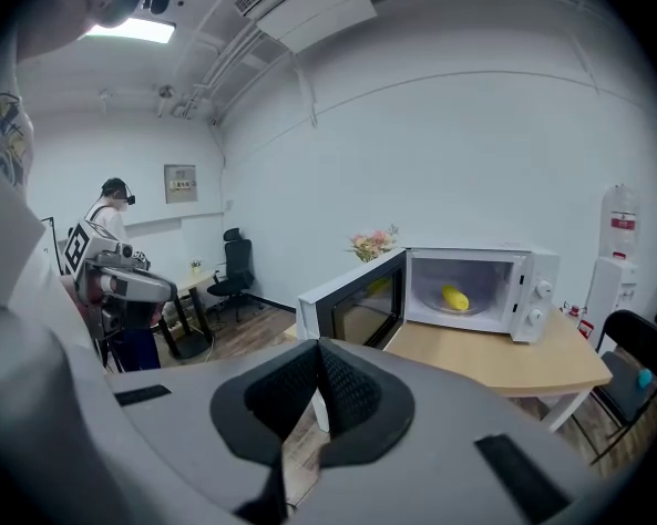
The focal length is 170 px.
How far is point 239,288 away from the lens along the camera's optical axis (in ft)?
6.623

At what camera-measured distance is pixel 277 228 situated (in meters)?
1.803

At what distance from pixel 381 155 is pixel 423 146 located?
312mm

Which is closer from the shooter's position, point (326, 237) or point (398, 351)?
point (398, 351)

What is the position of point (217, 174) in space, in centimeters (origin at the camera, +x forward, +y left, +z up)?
(210.6, 171.8, 137.2)

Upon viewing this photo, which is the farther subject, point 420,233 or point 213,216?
point 213,216

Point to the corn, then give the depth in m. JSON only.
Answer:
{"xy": [453, 299], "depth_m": 0.437}

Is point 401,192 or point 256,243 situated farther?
point 256,243

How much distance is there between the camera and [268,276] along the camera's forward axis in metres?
2.093

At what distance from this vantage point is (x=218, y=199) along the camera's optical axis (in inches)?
86.46

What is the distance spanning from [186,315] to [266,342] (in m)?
1.208

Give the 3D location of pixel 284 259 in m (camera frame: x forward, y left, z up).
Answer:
(1.865, 0.505, 0.030)

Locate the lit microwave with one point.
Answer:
[517,295]

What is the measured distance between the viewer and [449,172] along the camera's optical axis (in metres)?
0.913

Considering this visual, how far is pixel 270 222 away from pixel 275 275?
654 millimetres

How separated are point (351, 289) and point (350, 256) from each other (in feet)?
3.901

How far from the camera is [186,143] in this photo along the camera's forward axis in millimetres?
1611

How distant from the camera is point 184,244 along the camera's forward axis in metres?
1.855

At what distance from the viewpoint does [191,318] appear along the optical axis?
173.8 cm
